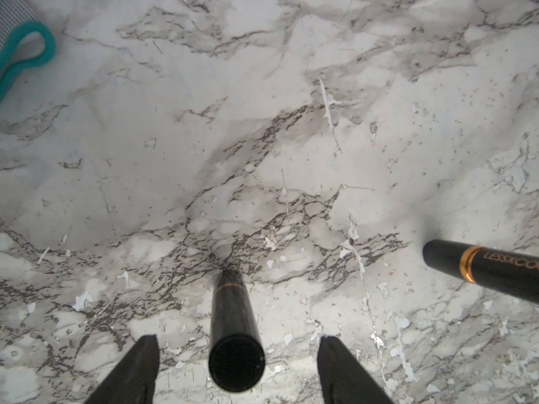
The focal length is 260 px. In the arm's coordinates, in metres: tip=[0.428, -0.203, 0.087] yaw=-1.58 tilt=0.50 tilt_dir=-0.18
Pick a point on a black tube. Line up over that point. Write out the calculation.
Black tube: at (236, 355)
Spot straight below the gripper: (235, 346)
Error right in the image ≈ 0.000 m
Error up in the image ≈ -0.003 m
Image right, in the arm's axes = (cos(yaw), sin(yaw)) = (cos(-1.58), sin(-1.58)) = (-0.009, -1.000)
Image up, in the arm's axes = (-sin(yaw), cos(yaw)) = (1.000, -0.009)
Move = error right × image right + error up × image up = 0.000 × (-0.009, -1.000) + (-0.003) × (1.000, -0.009) = (-0.003, 0.000) m
New position = tip + move = (0.428, -0.203) + (-0.003, 0.000) = (0.425, -0.203) m
Distance to move = √((-0.003)² + 0.000²) = 0.003 m
Lined up before moving (within 0.02 m)? 0.003 < 0.02, so yes
